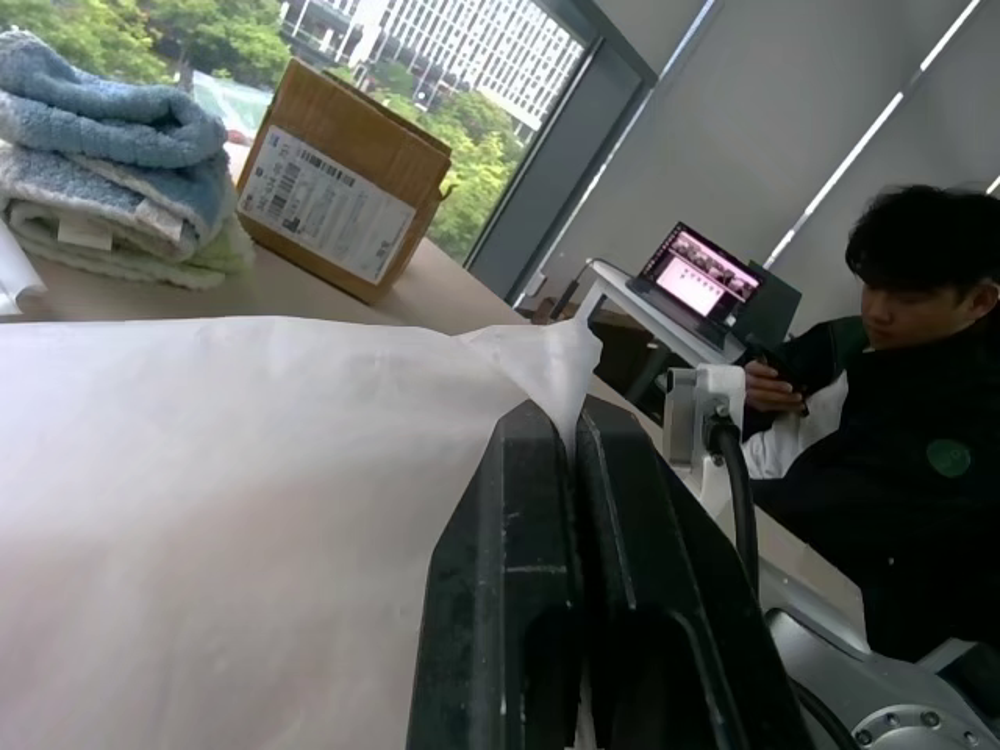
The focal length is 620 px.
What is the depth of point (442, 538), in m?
0.07
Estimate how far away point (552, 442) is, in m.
0.08
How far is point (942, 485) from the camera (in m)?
0.84
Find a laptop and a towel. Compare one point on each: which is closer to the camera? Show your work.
Laptop: at (692, 280), depth ≈ 109.3 cm
Towel: at (57, 108), depth ≈ 32.7 cm
Compare the depths: 32.7 < 109.3
Closer: towel
